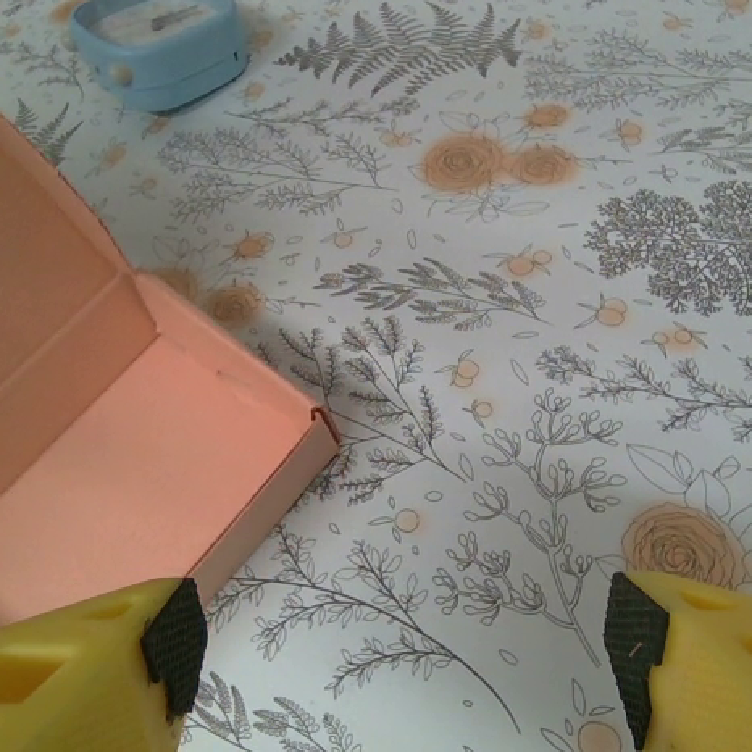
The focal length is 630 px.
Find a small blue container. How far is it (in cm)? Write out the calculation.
Position in the image: (162, 41)
Endpoints: (95, 74), (235, 4)
Span in the image = sqrt((235 - 95)**2 + (74 - 4)**2) = 157 px
Physical span ~ 9.4 cm
Distance = focal length * physical span / span in the image = 630 * 9.4 / 157 = 37.7 cm
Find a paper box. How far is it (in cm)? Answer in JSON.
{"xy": [83, 444], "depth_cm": 26.5}
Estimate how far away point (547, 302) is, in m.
0.281
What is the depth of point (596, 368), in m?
0.260
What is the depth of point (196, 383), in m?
0.273
